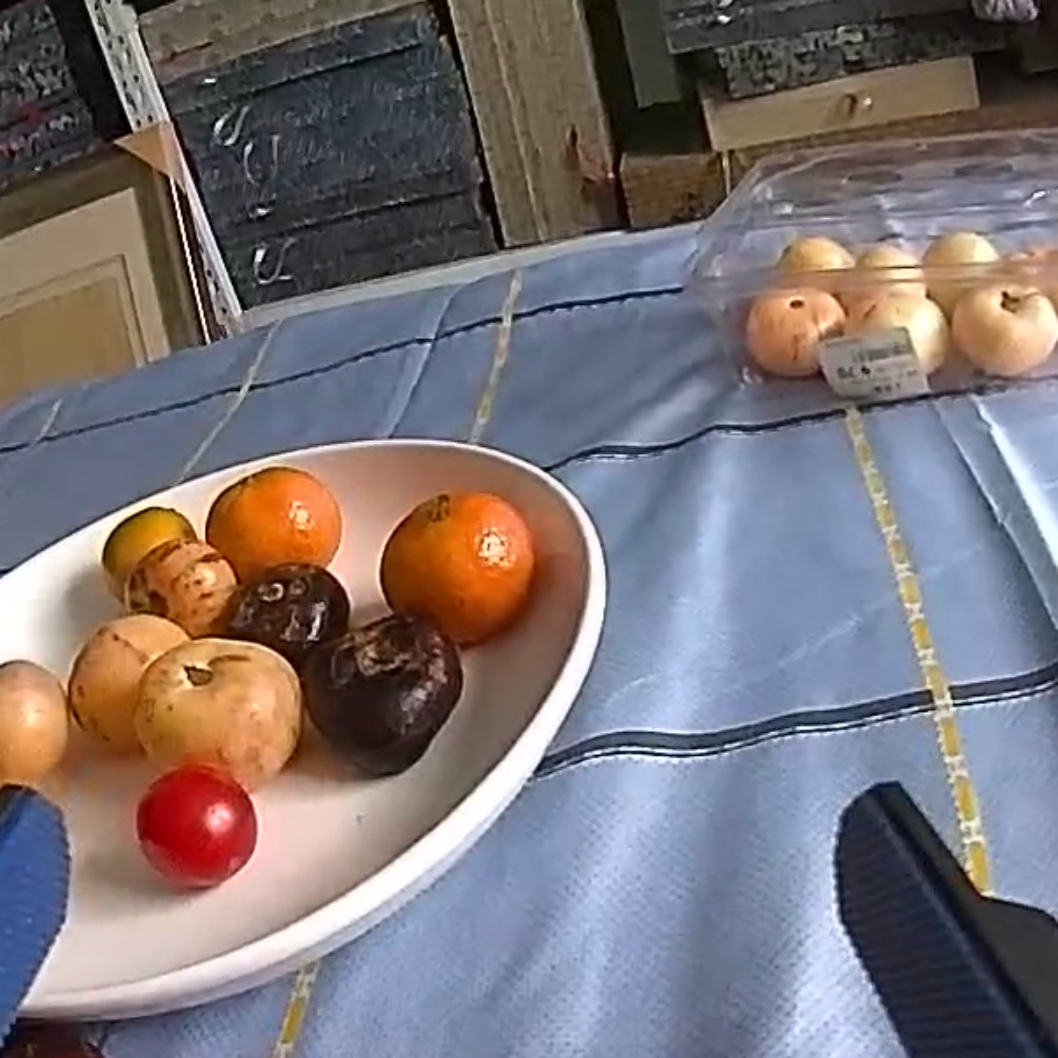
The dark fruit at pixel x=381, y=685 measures 4 cm across.
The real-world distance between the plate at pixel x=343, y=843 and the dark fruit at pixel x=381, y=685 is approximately 4 cm.
